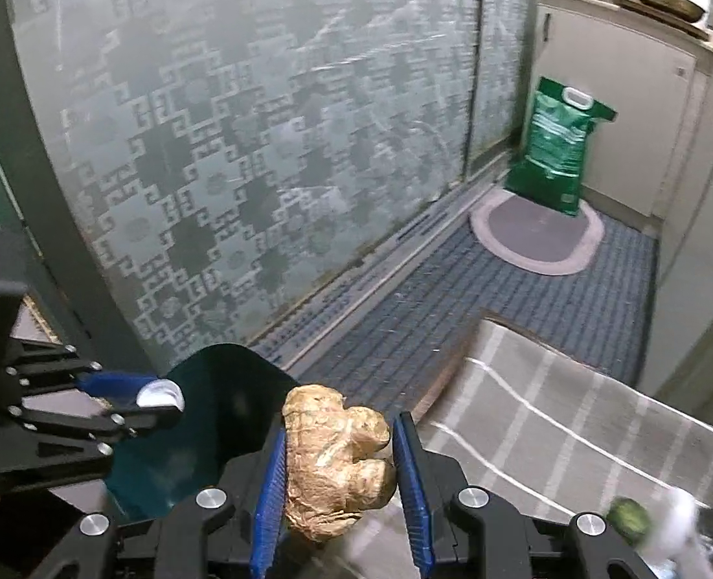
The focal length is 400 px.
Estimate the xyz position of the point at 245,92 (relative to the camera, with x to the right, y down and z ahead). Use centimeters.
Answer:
(-12.7, -23.3, 41.1)

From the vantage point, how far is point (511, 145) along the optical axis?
52.89 inches

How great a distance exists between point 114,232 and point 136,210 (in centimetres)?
3.3

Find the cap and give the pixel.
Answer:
(158, 397)

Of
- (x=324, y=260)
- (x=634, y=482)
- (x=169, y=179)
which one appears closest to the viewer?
(x=634, y=482)

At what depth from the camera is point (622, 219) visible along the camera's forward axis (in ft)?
3.872

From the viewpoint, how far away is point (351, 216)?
2.302 feet

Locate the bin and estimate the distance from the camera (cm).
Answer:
[212, 413], 48.2 cm

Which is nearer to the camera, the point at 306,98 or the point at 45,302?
the point at 45,302

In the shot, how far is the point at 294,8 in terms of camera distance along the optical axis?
1.306ft

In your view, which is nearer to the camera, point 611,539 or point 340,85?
point 611,539

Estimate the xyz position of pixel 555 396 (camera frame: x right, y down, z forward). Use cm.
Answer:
(10.9, 5.6, 19.1)

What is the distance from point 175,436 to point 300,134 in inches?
16.98

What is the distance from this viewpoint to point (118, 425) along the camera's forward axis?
0.181 metres

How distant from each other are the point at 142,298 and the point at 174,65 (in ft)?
0.874

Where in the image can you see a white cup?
(673, 520)

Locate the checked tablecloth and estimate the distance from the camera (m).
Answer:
[568,439], 0.177 m

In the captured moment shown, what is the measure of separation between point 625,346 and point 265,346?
2.633ft

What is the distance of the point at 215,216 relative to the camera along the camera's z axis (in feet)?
1.521

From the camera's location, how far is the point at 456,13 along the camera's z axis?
662mm

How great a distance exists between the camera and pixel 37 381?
182 millimetres
